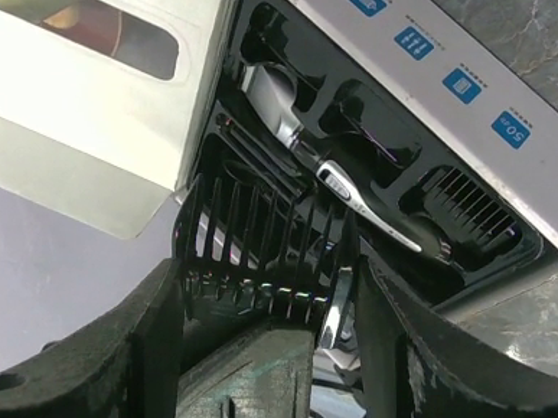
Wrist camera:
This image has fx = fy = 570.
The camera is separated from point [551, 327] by 36 centimeters.
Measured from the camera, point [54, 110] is 43 centimeters away.
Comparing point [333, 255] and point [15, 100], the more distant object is point [15, 100].
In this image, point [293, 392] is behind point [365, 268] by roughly 3 centimeters.
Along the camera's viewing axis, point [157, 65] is 35 centimeters out.
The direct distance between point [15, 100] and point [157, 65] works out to 16 centimeters.
